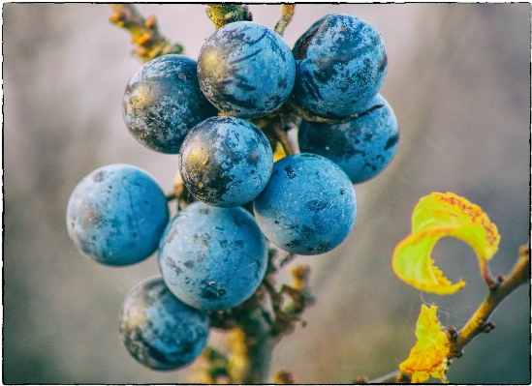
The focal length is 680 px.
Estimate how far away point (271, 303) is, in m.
0.094
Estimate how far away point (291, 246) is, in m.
0.078
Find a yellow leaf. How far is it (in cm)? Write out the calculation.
Pixel: (439, 226)
Edge pixels: (401, 279), (479, 207)
Size in the image = √((479 - 401)² + (279 - 207)²) = 106 px
Real size ≈ 1.3 cm
Distance = focal length · real size / size in the image = 680 · 1.3 / 106 = 8.3 cm
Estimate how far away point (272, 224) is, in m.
0.078
